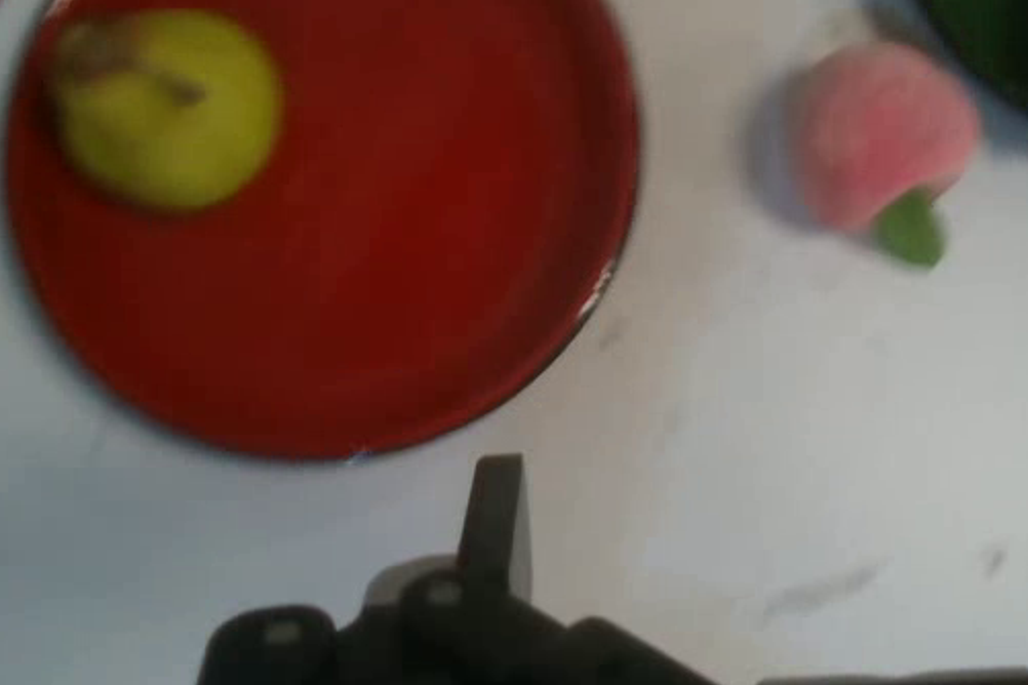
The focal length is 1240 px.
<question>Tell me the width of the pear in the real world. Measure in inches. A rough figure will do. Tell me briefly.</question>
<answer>Just about 3 in.</answer>
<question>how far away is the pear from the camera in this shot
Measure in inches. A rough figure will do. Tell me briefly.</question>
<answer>The depth is 18 in.</answer>
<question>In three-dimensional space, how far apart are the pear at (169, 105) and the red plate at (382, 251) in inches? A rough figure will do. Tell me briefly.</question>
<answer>4 in or so.</answer>
